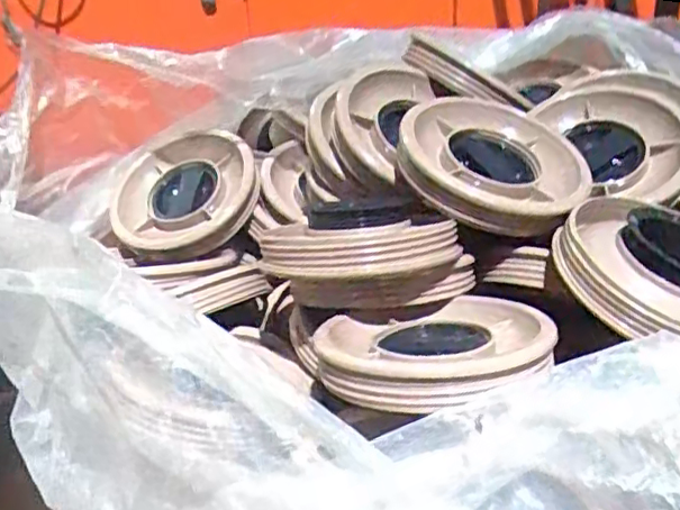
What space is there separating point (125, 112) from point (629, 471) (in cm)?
50.0

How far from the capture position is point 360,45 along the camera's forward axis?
59.5 cm

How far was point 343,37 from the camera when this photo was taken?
612mm

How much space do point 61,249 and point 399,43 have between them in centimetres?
33.6

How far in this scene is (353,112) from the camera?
47.5cm

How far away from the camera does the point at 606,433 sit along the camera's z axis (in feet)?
0.91

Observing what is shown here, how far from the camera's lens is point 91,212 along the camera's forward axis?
53.1 cm

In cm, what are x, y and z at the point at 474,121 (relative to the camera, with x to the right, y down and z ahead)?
(9.1, -9.0, 46.4)

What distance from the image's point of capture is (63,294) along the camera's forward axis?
14.88 inches

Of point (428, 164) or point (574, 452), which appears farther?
point (428, 164)

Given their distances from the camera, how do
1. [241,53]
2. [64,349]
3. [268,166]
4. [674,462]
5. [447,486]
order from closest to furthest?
[674,462] → [447,486] → [64,349] → [241,53] → [268,166]

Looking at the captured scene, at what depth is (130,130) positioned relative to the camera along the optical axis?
0.62 m

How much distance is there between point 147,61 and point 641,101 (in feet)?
1.20

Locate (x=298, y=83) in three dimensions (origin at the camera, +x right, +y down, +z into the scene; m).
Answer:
(-0.035, -0.145, 0.579)

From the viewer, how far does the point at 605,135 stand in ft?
1.60

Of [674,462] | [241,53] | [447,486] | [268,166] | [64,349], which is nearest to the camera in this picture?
[674,462]

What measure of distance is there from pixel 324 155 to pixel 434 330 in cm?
16.8

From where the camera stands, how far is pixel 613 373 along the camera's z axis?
287 mm

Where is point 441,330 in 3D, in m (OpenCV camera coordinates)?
(0.057, 0.043, 0.387)

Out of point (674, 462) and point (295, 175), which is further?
point (295, 175)

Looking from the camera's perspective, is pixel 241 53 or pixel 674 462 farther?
pixel 241 53

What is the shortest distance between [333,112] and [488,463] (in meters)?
0.29

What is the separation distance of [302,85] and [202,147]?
0.10 metres
